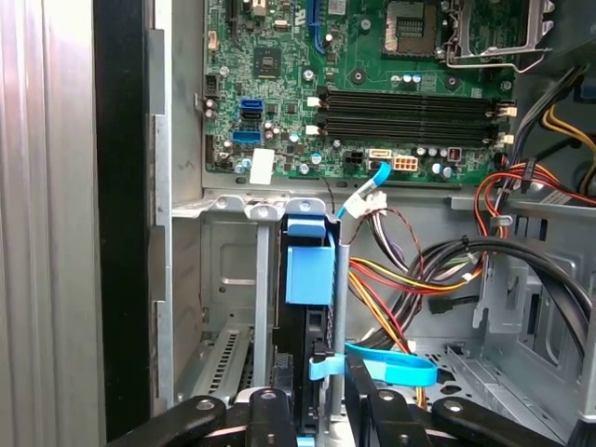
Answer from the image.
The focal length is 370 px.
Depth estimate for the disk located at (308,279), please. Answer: about 0.165 m
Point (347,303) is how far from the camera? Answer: about 0.330 m
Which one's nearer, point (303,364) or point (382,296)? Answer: point (303,364)
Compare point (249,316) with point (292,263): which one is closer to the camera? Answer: point (292,263)
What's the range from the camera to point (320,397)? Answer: about 0.171 m
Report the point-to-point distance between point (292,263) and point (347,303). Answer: about 0.180 m
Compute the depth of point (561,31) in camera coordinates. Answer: about 0.254 m
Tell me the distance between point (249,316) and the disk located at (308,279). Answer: about 0.177 m
